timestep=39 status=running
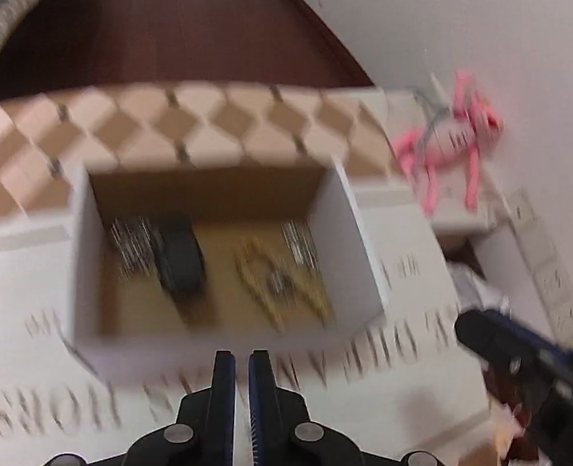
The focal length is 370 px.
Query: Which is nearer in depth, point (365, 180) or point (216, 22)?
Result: Point (365, 180).
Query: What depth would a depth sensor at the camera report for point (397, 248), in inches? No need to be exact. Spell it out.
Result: Thirteen inches.
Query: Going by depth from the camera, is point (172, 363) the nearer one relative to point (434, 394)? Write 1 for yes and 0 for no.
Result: 1
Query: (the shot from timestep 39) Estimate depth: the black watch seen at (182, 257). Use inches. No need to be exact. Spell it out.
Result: Eight inches.
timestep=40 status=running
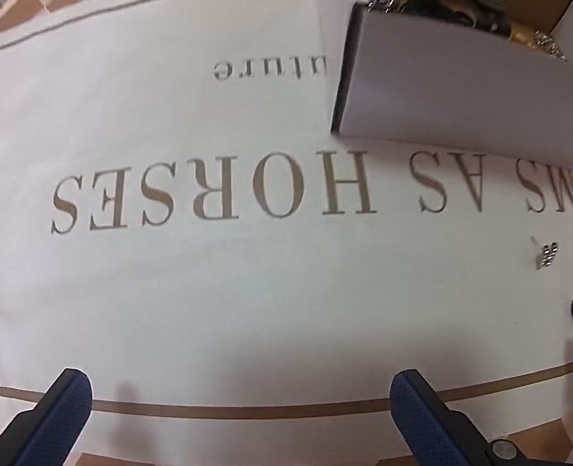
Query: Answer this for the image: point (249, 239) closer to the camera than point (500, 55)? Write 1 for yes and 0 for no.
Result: 0
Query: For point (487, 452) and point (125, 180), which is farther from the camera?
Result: Point (125, 180).
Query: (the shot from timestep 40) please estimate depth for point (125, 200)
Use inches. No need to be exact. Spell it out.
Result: Six inches.
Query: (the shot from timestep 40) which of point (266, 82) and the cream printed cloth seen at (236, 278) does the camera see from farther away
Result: Point (266, 82).
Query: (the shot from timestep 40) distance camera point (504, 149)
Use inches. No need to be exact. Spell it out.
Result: Six inches.
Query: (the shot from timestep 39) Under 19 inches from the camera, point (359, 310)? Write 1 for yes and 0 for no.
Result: 1
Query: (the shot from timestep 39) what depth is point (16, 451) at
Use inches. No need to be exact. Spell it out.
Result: Six inches.
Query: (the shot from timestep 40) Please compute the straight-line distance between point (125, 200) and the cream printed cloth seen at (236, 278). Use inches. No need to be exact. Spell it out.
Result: Two inches.
